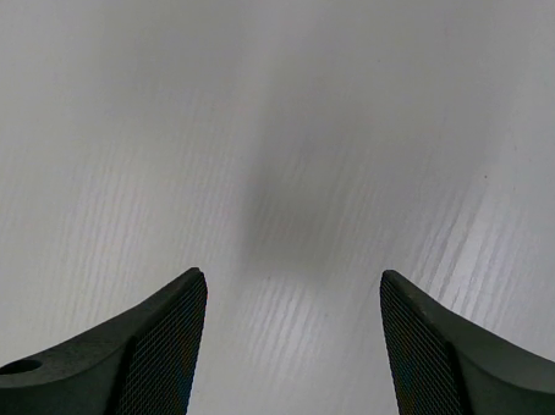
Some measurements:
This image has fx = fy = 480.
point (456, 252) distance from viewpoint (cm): 22.8
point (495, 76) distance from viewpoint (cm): 21.9
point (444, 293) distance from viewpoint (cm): 23.1
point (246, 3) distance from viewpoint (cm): 23.2
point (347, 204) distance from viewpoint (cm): 23.4
